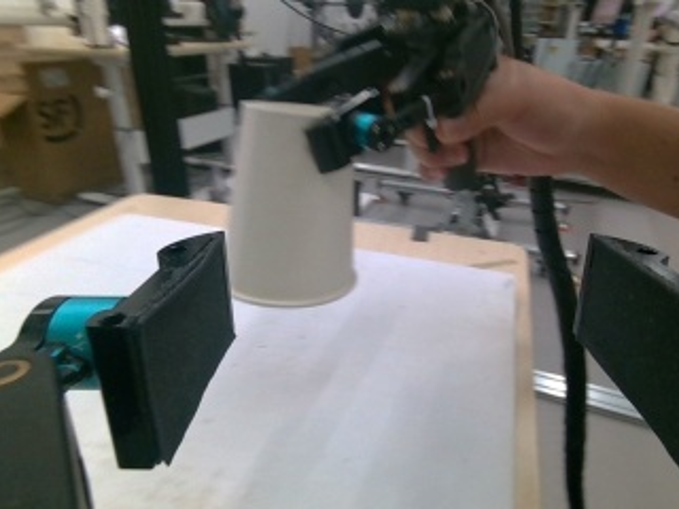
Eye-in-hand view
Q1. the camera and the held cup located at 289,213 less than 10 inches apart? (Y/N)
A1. Y.

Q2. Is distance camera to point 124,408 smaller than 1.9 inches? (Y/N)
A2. N.

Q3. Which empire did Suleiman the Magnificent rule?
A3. The Ottoman Empire

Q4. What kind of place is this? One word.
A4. Workshop

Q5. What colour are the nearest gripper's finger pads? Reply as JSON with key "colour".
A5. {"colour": "black"}

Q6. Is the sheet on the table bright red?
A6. No, it's white.

